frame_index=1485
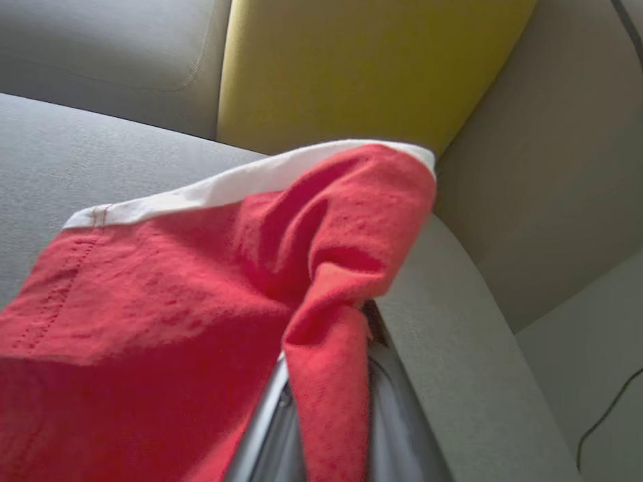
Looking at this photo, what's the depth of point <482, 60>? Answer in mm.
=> The depth is 345 millimetres.
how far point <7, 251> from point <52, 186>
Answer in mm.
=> About 60 millimetres, straight-line.
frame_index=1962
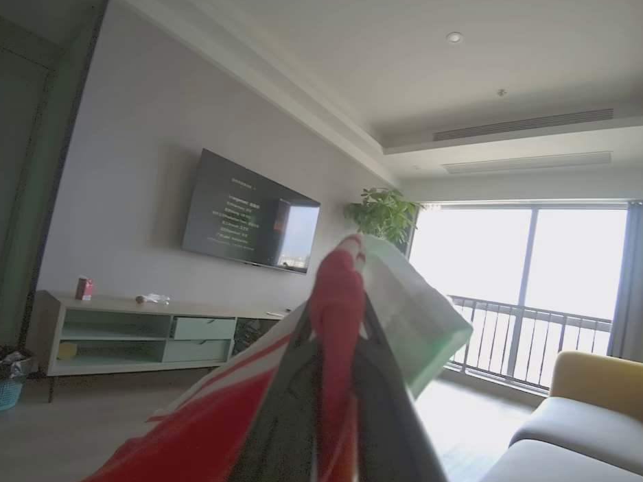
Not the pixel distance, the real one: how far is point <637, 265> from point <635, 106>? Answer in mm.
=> 1183 millimetres or so.
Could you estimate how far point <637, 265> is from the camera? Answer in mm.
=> Close to 2425 millimetres.
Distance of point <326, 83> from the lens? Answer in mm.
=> Its depth is about 2662 millimetres.
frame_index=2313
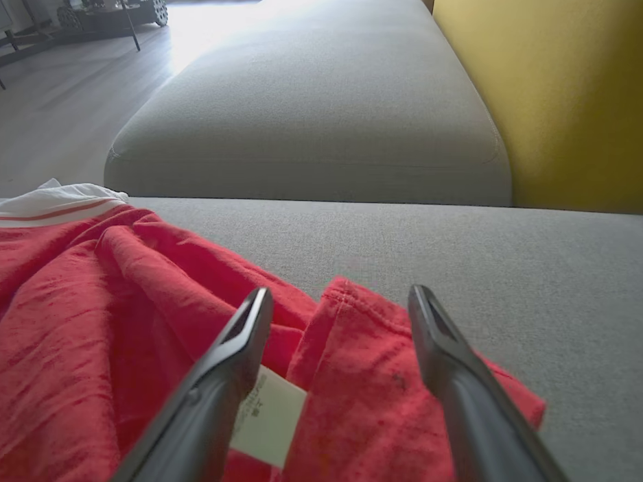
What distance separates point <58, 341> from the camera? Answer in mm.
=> Point <58, 341> sits about 168 millimetres away.
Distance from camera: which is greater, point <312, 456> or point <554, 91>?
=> My answer is point <554, 91>.
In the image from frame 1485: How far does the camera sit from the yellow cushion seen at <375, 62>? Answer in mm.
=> Around 341 millimetres.
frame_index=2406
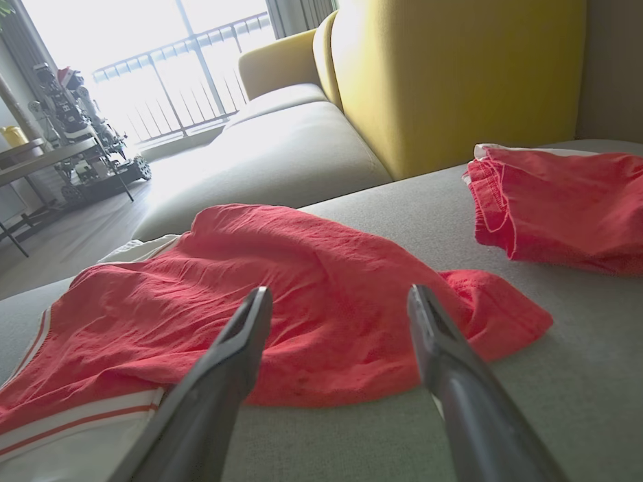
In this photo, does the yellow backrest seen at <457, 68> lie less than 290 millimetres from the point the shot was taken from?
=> nope
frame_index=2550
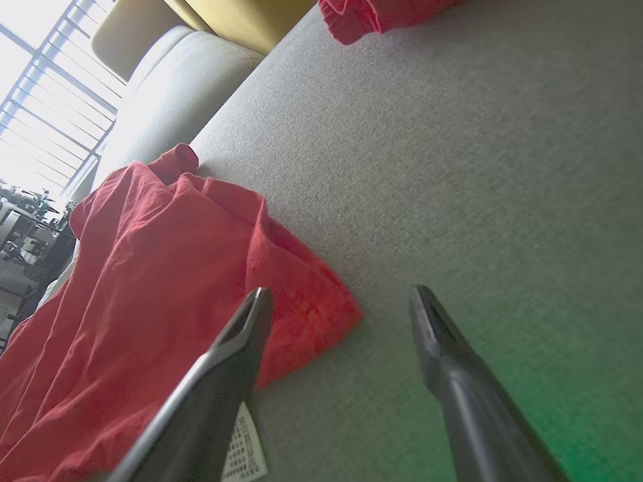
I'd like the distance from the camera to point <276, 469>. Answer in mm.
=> Close to 113 millimetres.
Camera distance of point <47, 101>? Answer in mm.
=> Looks like 2723 millimetres.
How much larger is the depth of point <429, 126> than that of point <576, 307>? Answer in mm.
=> Point <429, 126> is farther by 53 millimetres.
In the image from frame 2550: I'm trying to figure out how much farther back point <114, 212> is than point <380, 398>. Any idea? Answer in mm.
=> Just about 130 millimetres.
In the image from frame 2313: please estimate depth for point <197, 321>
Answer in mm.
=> I'd say 167 millimetres.
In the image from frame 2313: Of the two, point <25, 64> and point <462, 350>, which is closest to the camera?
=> Point <462, 350> is nearer the lens.
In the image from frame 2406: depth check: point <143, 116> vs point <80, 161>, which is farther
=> Point <143, 116> is more distant.
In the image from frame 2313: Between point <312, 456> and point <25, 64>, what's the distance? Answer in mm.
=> About 2511 millimetres.
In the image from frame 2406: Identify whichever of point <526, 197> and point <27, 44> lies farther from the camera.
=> My answer is point <27, 44>.
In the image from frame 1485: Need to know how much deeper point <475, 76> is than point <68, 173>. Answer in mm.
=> It's 116 millimetres deeper.
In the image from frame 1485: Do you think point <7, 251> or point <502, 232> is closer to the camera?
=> Point <7, 251> is the nearer one.
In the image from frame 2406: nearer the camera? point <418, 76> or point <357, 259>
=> Looks like point <357, 259>.
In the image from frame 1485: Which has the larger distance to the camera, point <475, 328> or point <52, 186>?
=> Point <475, 328> is further away.
